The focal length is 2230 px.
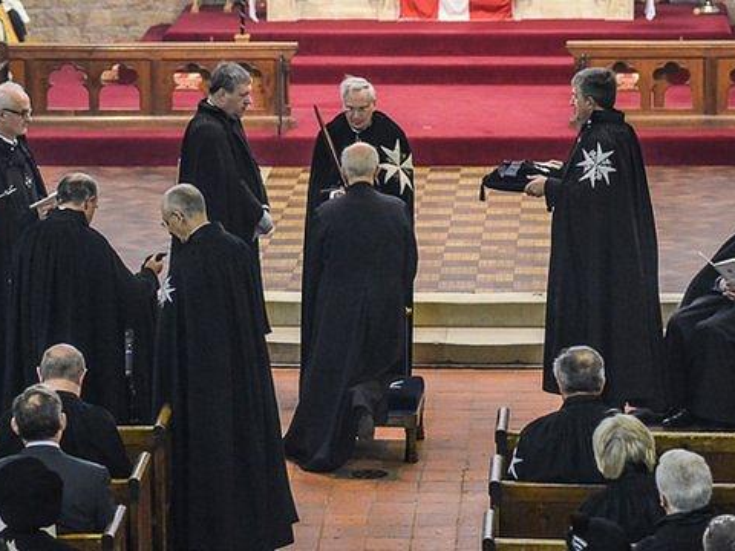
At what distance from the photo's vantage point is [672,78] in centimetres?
1932

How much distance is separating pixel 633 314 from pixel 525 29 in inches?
369

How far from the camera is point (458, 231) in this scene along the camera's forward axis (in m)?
15.2

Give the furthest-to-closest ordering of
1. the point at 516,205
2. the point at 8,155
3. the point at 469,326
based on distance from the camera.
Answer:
the point at 516,205, the point at 469,326, the point at 8,155

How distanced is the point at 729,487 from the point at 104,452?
8.05 ft

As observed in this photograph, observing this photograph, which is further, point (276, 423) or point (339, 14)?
point (339, 14)

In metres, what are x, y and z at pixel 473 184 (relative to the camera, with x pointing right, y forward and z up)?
(0.80, 16.73, 0.68)

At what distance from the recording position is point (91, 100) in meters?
18.1

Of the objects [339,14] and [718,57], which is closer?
[718,57]

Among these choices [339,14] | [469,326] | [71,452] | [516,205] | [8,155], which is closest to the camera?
[71,452]

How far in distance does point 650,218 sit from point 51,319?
3116mm

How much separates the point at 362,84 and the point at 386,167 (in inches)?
18.1

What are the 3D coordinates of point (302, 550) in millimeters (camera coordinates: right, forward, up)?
(-298, 10235, -1260)

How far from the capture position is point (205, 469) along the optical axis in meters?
9.74

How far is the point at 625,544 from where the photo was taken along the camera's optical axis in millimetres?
7651

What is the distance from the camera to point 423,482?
36.5ft

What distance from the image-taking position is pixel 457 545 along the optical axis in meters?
10.2

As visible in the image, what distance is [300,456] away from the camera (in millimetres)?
11344

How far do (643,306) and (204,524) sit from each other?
108 inches

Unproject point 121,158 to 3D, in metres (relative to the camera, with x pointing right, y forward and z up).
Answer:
(-1.94, 17.64, 0.93)

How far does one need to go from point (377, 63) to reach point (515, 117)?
6.79 ft

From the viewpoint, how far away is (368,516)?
10.6m

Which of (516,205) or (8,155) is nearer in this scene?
(8,155)
